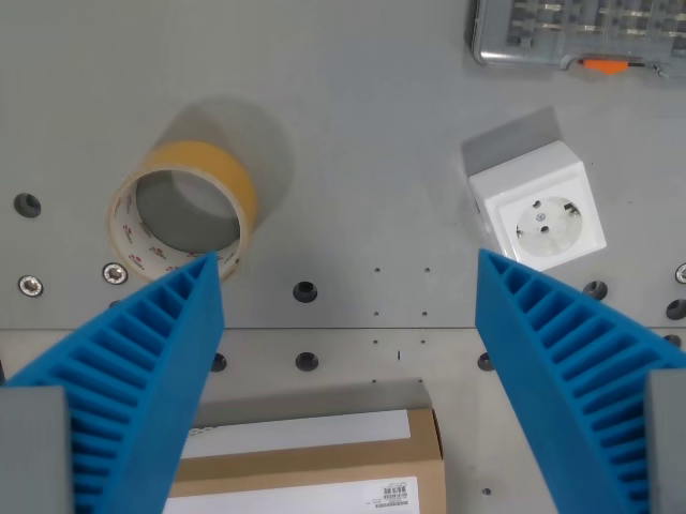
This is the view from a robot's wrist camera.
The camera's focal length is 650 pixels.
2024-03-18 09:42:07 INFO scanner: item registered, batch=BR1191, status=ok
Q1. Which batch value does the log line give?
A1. BR1191

Q2. Is the orange latch seen at (606, 66) more distant from the camera than 30 in? Answer yes or no.
A2. no

Q3. With the spot at pixel (295, 102) as zero, what's the depth of the cardboard box seen at (322, 460)?
A3. 2.5 in

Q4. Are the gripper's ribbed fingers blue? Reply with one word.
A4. Yes

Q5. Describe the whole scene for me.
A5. Two blue ribbed gripper fingers reach in over a grey metal surface with holes and screws in it. A roll of yellowish tape is on the left, and a white power socket is on the right. A clear case with an orange latch sits at the top right, and a cardboard box with white labels lies at the bottom.

Q6. whether the spot at pixel (560, 162) is farther from the viewer than the spot at pixel (244, 414)
Answer yes or no.
A6. no

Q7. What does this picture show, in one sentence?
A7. It shows a gripper with blue fingers above a grey work surface holding a roll of tape, a white socket, a cardboard box and a clear plastic case.

Q8. Work out how far the white socket seen at (539, 211) is from the camera's viewpoint.
A8. 16.2 in

